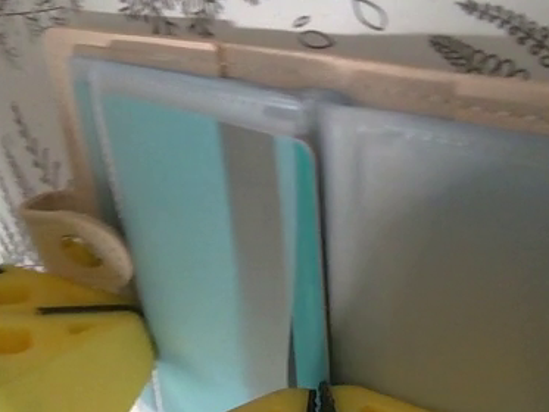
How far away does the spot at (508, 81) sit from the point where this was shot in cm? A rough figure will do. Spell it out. six centimetres
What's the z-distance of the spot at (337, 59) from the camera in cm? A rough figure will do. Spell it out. eight centimetres
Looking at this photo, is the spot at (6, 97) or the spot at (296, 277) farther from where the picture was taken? the spot at (6, 97)
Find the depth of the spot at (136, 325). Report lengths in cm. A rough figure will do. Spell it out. thirteen centimetres
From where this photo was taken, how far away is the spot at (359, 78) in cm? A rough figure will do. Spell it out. eight centimetres
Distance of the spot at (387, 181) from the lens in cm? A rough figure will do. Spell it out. seven centimetres
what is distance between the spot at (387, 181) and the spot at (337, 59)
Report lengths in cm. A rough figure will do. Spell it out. two centimetres
